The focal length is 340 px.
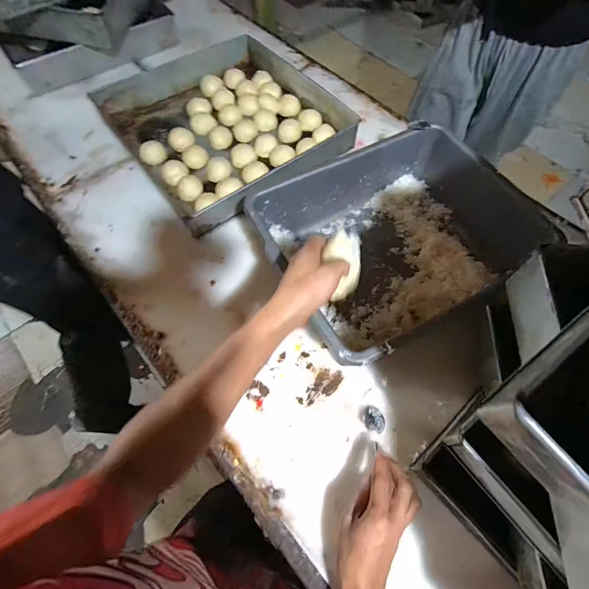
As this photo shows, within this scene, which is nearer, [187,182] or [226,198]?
[226,198]

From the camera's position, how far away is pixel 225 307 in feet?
1.91

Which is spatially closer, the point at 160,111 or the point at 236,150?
the point at 236,150

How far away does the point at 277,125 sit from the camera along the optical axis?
2.507 ft

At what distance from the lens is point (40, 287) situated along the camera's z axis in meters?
0.93

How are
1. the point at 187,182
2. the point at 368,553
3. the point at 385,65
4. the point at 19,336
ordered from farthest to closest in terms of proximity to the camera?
1. the point at 385,65
2. the point at 19,336
3. the point at 187,182
4. the point at 368,553

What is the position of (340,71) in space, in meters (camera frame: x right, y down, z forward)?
(0.325, -1.564, 2.382)

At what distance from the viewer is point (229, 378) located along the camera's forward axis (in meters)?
0.34

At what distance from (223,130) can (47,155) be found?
0.36 m

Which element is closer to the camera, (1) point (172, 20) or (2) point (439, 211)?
(2) point (439, 211)

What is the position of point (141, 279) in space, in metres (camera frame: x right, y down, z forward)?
(-0.275, -0.027, 0.610)

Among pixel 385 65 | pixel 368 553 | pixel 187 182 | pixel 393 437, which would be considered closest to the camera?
pixel 368 553

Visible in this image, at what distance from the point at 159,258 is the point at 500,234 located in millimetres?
596

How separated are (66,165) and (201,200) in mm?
315

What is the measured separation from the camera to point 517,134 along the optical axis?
3.531 ft

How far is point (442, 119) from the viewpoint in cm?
108.4

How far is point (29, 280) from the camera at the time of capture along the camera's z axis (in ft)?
3.00

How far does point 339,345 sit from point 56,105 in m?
0.84

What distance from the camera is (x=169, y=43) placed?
3.017 ft

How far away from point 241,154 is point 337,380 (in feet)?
1.60

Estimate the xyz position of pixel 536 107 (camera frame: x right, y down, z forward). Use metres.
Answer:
(0.713, -0.553, 1.001)

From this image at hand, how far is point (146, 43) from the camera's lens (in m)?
0.88

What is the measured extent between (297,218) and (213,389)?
35.8 cm
